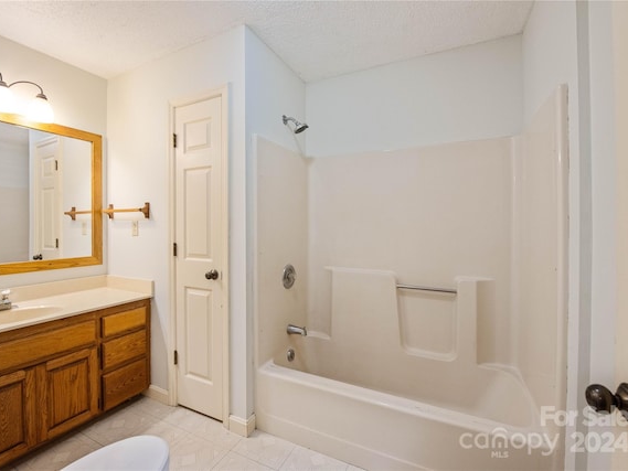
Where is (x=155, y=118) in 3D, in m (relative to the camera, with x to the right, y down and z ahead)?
(-1.17, -0.86, 1.94)

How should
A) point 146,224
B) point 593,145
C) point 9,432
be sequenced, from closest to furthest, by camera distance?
point 593,145 → point 9,432 → point 146,224

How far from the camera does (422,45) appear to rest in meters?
1.87

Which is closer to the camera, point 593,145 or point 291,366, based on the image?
point 593,145

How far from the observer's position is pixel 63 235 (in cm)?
192

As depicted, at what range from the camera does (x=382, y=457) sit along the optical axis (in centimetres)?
141

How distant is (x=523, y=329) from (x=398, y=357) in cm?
77

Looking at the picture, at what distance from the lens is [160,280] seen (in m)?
1.93

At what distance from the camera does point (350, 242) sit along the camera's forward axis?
2205 millimetres

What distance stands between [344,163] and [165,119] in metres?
1.38

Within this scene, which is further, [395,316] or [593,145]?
[395,316]

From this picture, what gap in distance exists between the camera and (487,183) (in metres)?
1.82

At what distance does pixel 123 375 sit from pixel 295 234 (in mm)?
1544

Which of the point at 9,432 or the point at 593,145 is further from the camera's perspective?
the point at 9,432

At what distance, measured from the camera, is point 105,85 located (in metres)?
2.16

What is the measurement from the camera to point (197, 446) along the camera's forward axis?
1.55 meters

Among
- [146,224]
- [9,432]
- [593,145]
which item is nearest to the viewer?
[593,145]

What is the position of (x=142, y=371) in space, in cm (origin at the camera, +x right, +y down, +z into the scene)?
(-125, 99, 192)

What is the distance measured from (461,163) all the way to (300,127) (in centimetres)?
113

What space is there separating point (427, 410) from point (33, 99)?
3062 millimetres

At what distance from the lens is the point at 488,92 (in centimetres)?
184

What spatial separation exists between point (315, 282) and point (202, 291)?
0.93 m

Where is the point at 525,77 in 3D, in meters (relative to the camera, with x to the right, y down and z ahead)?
(1.27, -0.95, 1.70)
